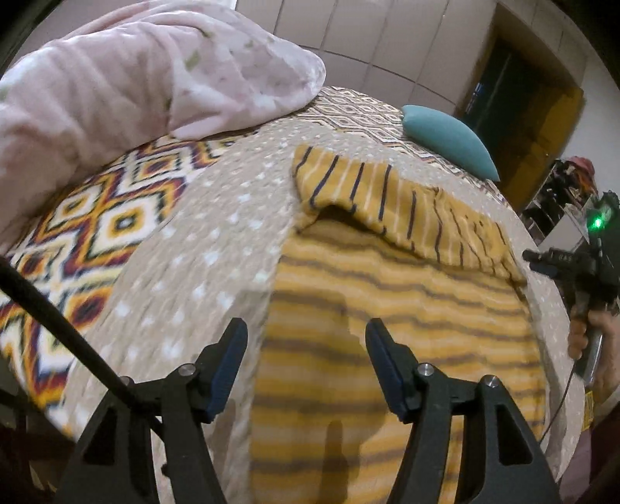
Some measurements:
In the depth comparison of point (460, 304) and point (309, 392), the closer one is point (309, 392).
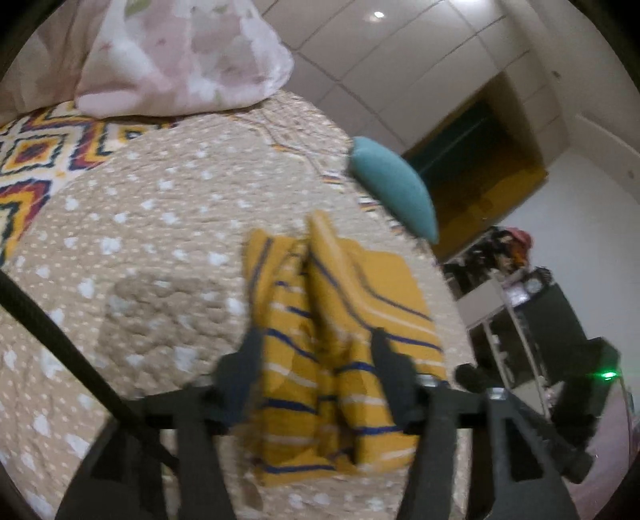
In the depth comparison of point (217, 194) and point (174, 198), the closer one is point (174, 198).
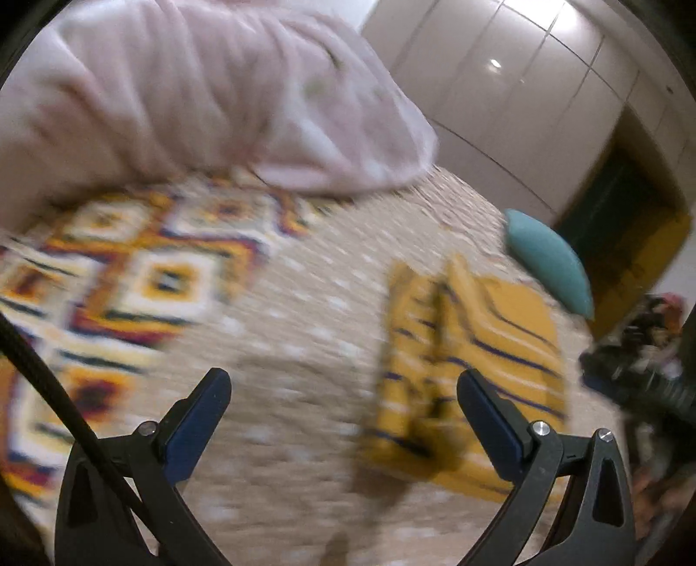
In the depth comparison of point (404, 183) and point (200, 308), the closer one is point (200, 308).
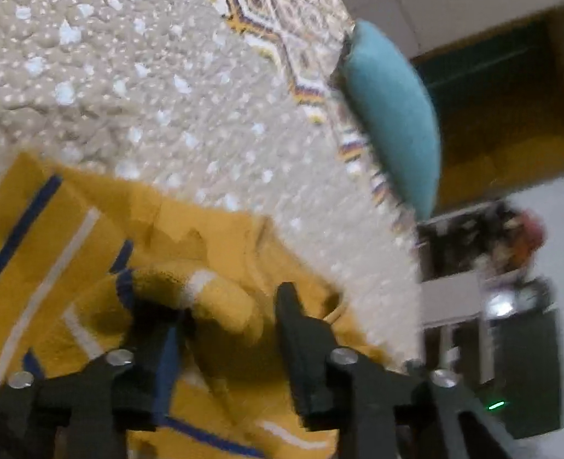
In the depth comparison of point (519, 191) and point (130, 169), the closer one is point (130, 169).
